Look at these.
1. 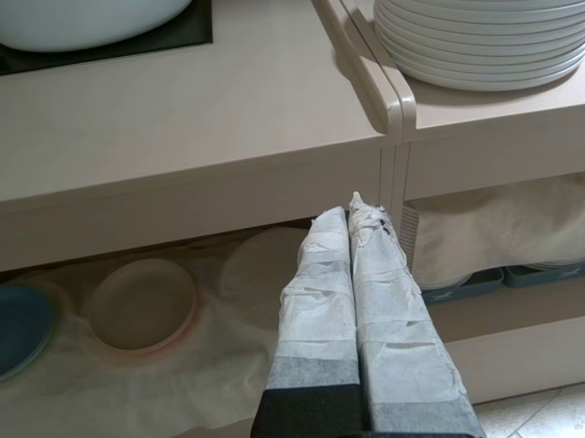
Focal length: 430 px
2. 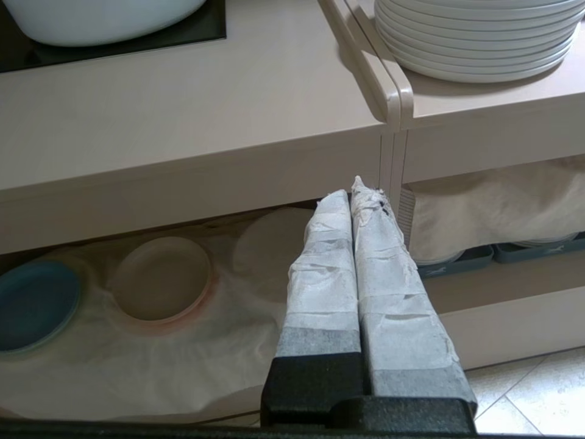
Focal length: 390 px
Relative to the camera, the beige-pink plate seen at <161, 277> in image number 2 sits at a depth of 80.2 centimetres.
